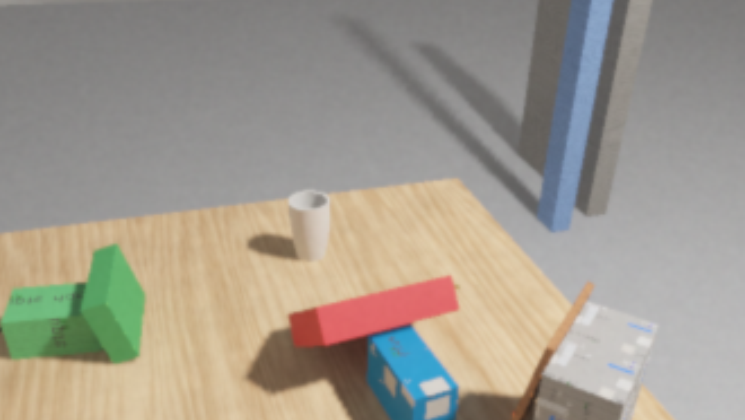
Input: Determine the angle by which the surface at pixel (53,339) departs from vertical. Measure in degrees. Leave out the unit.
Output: 0
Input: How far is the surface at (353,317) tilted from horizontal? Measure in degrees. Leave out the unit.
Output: 52
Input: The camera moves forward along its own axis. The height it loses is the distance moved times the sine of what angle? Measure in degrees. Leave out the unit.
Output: 29
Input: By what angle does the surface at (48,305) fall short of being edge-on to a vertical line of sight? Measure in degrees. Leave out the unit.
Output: 89
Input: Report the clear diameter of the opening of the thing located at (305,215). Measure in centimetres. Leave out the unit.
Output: 4.3
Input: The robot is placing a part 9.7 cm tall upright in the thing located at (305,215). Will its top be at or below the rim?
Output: No
